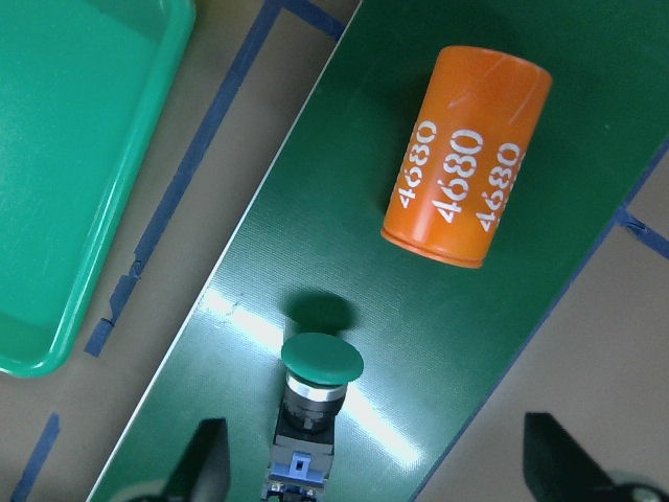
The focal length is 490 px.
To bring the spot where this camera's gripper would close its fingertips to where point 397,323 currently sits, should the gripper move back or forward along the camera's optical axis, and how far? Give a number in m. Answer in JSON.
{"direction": "forward", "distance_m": 0.083}

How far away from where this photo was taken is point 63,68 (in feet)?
0.894

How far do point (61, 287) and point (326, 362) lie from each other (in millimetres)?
186

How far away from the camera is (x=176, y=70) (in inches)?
10.05

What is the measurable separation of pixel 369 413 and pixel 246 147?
6.52 inches

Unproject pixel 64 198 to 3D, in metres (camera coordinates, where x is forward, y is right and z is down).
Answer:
(0.288, -0.162, -0.031)

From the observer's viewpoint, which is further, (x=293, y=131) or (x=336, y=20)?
(x=336, y=20)

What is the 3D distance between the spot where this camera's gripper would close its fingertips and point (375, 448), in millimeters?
110

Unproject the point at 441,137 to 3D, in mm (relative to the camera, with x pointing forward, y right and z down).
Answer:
(190, 41, -44)

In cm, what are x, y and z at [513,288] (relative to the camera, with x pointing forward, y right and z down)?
(23.9, 8.7, 1.8)

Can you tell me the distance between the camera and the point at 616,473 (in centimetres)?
35.0

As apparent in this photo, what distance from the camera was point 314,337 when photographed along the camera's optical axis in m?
0.234

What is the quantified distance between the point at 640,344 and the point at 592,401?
5.0 centimetres

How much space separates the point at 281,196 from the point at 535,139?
4.72 inches

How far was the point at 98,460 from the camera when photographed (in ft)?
1.090

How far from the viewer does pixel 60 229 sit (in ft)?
0.959

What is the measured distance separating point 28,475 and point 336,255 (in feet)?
0.918

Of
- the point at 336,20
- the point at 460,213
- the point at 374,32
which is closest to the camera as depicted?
the point at 460,213

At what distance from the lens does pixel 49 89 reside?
27.5 centimetres

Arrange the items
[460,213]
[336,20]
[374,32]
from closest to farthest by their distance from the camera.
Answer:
1. [460,213]
2. [374,32]
3. [336,20]

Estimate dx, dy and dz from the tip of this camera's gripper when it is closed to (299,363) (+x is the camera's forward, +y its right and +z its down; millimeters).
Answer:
(57, -28, -7)

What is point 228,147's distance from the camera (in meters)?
0.287

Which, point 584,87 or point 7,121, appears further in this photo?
point 7,121

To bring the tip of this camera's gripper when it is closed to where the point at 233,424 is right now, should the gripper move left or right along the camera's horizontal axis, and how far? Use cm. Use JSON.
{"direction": "left", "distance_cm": 6.6}

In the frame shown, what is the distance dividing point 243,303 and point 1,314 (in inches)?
6.88

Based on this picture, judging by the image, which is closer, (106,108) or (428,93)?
(428,93)

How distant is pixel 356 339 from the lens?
245 millimetres
